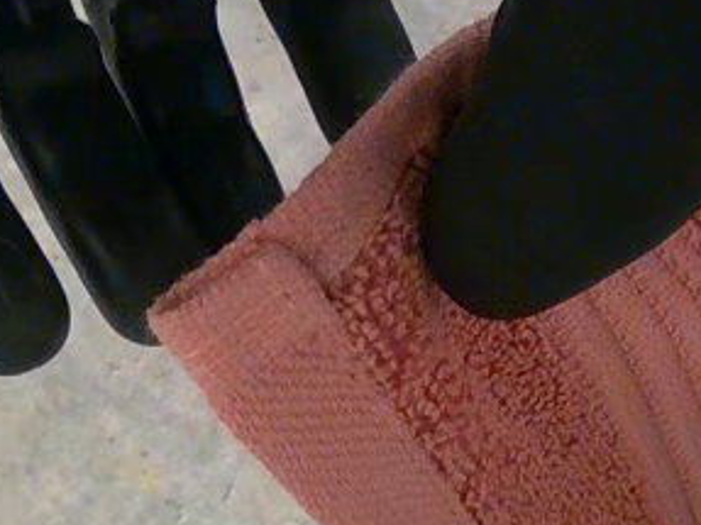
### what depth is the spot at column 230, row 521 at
about 55.0 centimetres

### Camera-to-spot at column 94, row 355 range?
about 54.5 centimetres

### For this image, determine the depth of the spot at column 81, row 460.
about 53.7 centimetres

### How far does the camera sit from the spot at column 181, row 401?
about 55.2 centimetres

